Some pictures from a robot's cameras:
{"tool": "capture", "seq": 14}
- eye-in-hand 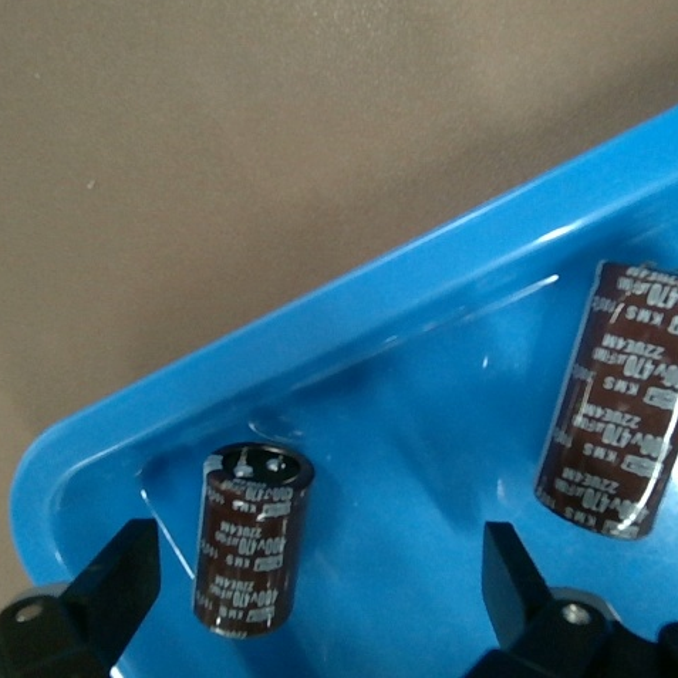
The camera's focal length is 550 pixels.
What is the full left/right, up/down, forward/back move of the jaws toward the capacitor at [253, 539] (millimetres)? Left 16 mm, up 14 mm, back 22 mm
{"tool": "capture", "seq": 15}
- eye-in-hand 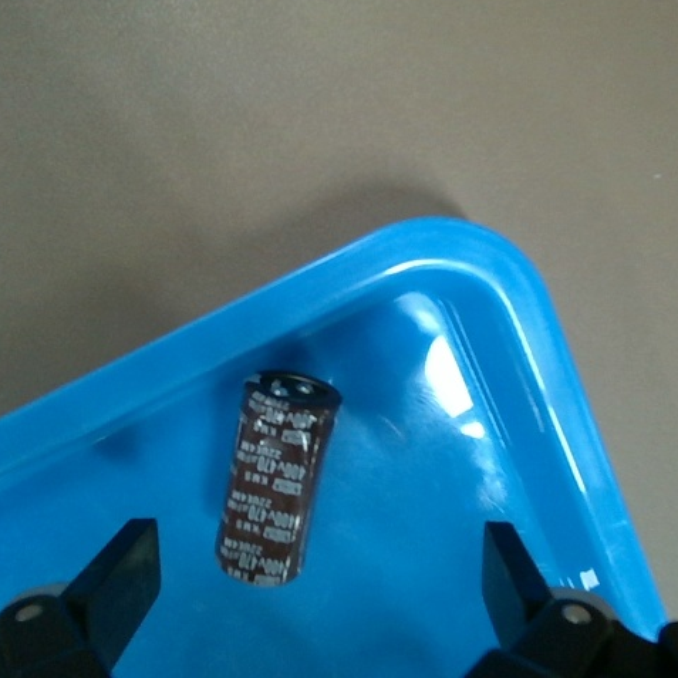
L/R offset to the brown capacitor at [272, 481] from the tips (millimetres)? Left 14 mm
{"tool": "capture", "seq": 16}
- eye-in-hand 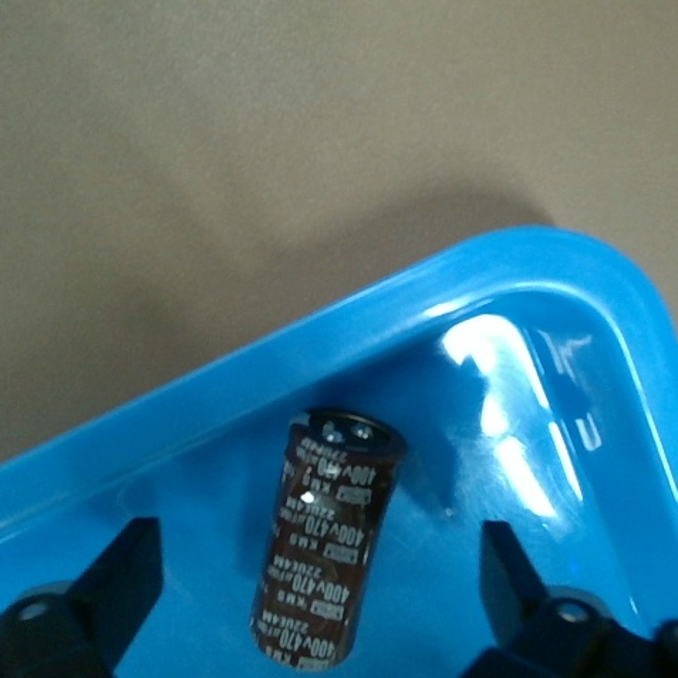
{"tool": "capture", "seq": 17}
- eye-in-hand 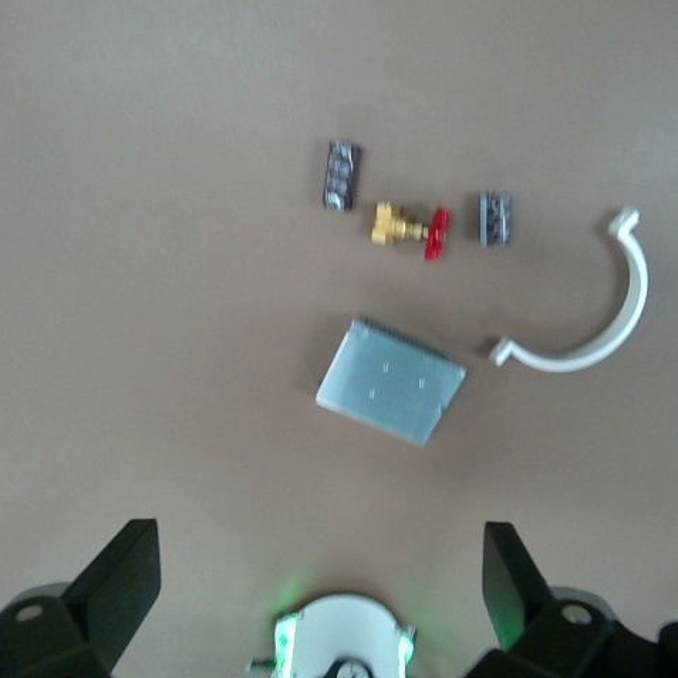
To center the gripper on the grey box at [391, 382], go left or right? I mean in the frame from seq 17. Right
